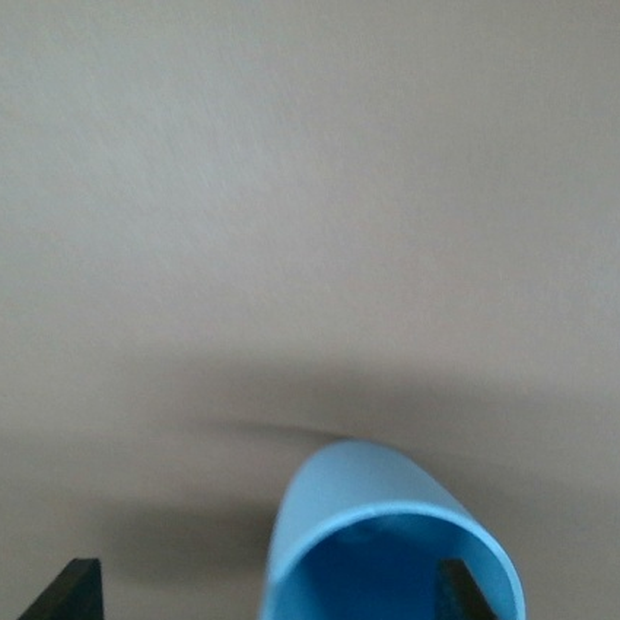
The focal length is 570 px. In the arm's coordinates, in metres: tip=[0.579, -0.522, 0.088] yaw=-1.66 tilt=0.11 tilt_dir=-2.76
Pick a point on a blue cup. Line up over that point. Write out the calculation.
Blue cup: at (390, 585)
Where the gripper would land: (269, 568)
Error right in the image ≈ 0.050 m
Error up in the image ≈ -0.051 m
Image right, in the arm's axes = (cos(yaw), sin(yaw)) = (cos(-1.66), sin(-1.66)) = (-0.089, -0.996)
Image up, in the arm's axes = (-sin(yaw), cos(yaw)) = (0.996, -0.089)
Move = error right · image right + error up · image up = 0.050 · (-0.089, -0.996) + (-0.051) · (0.996, -0.089) = (-0.055, -0.045) m
Target = tip + move = (0.579, -0.522) + (-0.055, -0.045) = (0.524, -0.567) m
Distance to move = √((-0.055)² + (-0.045)²) = 0.071 m
Already lined up (within 0.02 m)? 0.071 ≥ 0.02, so no
